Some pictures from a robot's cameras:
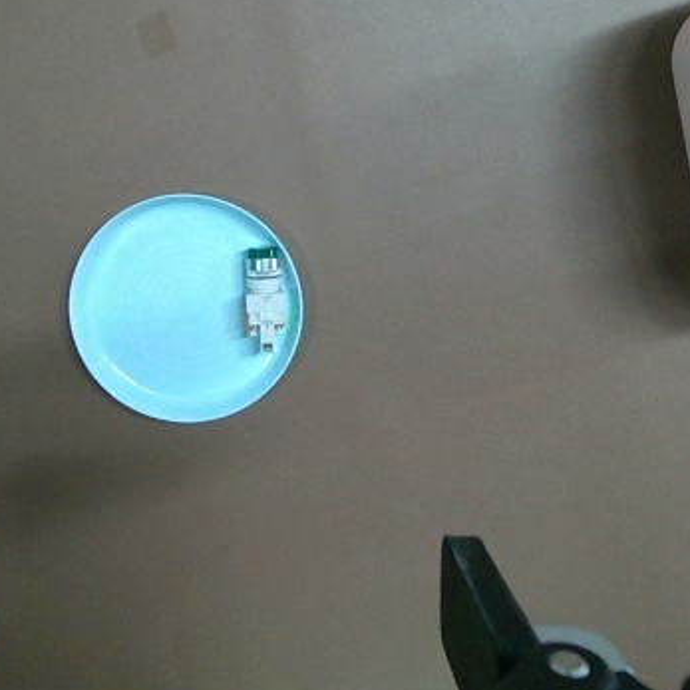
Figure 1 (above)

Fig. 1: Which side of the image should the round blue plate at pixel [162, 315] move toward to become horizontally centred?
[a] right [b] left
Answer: a
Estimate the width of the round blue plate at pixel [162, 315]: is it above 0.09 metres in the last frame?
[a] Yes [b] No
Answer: a
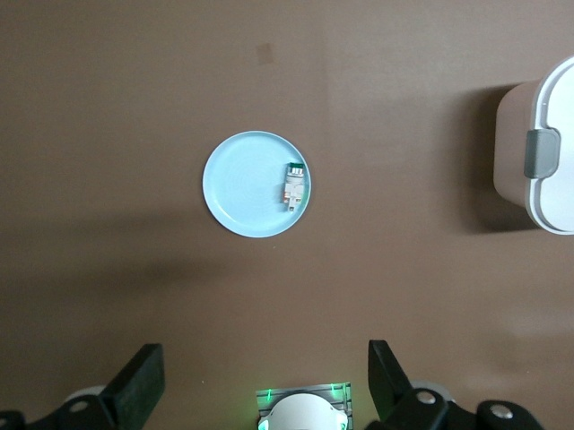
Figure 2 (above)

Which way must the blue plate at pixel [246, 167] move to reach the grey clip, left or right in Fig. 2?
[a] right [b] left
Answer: a
